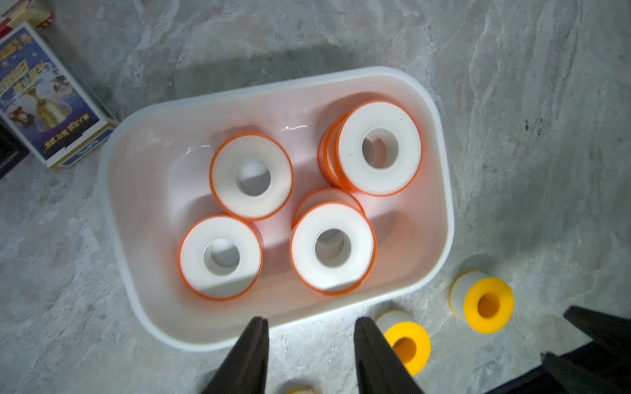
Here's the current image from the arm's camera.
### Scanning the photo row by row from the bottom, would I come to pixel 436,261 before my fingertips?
No.

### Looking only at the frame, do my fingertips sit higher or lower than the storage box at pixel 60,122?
The fingertips are lower in the frame.

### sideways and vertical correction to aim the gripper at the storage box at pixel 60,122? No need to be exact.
Shift it 208 millimetres left and 60 millimetres up.

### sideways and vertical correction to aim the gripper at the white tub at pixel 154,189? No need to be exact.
Shift it 139 millimetres left and 8 millimetres up.

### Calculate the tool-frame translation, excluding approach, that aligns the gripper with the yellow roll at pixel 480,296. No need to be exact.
It's 179 millimetres right and 101 millimetres down.

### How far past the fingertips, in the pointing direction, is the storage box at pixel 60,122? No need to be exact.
128 millimetres or so.

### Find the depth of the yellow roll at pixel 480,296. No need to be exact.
It's roughly 233 millimetres from the lens.

